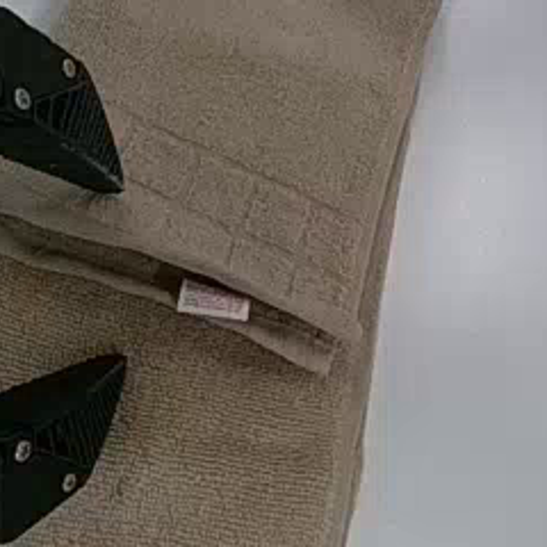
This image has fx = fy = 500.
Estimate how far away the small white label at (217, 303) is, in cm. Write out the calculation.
Physical size ~ 2.8 cm
Endpoints: (179, 294), (249, 312)
Apparent size = sqrt((249 - 179)**2 + (312 - 294)**2) = 72 px
Distance = focal length * physical size / apparent size = 500 * 2.8 / 72 = 19.4 cm
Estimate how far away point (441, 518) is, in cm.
22.2
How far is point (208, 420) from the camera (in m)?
0.191
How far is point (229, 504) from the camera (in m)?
0.184
